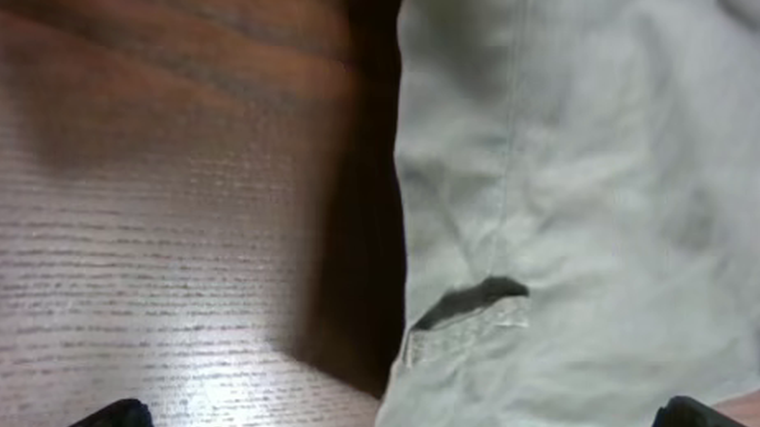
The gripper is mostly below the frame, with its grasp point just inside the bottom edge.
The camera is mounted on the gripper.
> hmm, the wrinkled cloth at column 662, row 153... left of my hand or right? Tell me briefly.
Right, as far as I can tell.
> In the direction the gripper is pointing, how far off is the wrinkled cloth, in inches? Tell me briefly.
About 6.7 inches.
